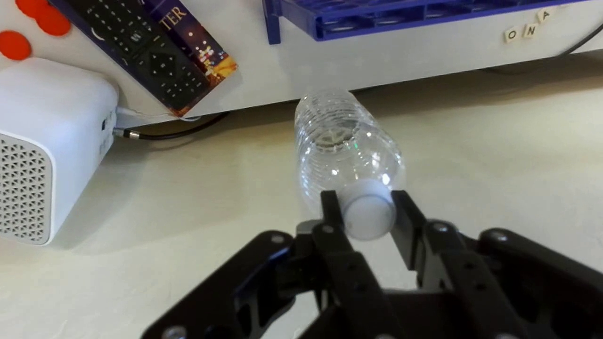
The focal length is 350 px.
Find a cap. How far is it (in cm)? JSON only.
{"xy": [367, 205], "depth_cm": 15.9}
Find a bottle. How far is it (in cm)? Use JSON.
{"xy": [350, 163], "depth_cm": 19.1}
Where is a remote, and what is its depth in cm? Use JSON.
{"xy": [116, 22], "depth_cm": 36.5}
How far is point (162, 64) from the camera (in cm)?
39.5
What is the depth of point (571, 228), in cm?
33.3
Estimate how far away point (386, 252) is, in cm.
32.9
